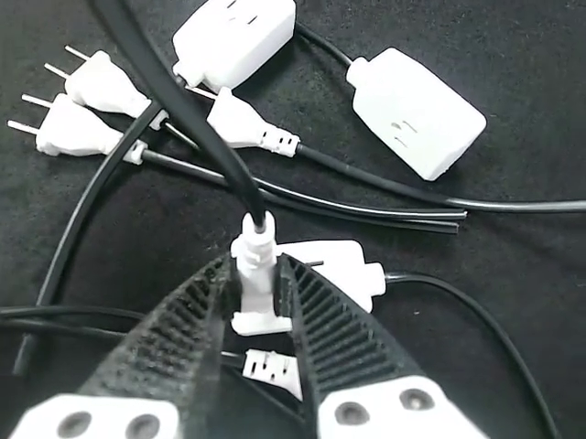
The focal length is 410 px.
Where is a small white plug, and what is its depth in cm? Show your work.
Location: (233, 116)
Edges: (212, 106), (283, 155)
Size in pixels = sqrt((283 - 212)^2 + (155 - 106)^2) = 86 px
True size: about 3.4 cm
Depth = focal length * true size / size in pixels = 410 * 3.4 / 86 = 16.2 cm
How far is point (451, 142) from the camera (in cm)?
14.8
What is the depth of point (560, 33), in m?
0.196
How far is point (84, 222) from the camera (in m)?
0.164
